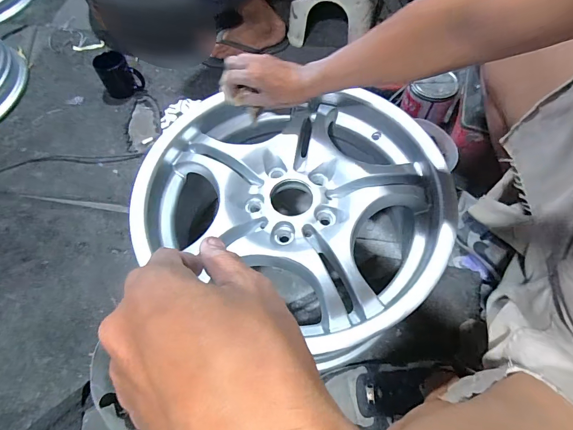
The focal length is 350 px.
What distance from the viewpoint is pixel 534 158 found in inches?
17.86

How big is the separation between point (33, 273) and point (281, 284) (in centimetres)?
49.5

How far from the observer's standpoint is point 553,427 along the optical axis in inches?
9.76

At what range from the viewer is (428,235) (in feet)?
1.648

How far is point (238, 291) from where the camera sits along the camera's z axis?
14.6 centimetres

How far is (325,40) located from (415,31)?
2.281 feet

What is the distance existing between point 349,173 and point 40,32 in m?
1.075

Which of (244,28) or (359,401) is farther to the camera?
(244,28)

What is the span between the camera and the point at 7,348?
2.087 ft

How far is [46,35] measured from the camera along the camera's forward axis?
103.5cm

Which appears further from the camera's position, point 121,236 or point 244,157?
point 121,236

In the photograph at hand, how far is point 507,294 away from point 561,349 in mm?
138

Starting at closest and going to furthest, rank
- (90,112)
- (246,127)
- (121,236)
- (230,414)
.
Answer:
(230,414)
(246,127)
(121,236)
(90,112)

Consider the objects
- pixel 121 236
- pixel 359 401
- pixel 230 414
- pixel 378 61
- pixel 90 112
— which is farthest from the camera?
pixel 90 112

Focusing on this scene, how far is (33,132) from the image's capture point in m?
0.868

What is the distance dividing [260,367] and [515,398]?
0.274 meters

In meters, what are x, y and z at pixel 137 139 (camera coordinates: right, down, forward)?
(-0.373, -0.189, 0.873)

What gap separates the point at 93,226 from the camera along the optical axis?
2.410 feet

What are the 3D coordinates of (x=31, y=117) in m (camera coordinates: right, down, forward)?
(-0.651, -0.249, 0.891)

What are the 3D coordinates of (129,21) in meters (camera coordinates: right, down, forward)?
(-0.403, -0.498, 0.898)

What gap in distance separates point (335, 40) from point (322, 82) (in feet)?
1.968

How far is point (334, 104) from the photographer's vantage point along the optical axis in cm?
61.9

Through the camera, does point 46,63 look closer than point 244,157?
No
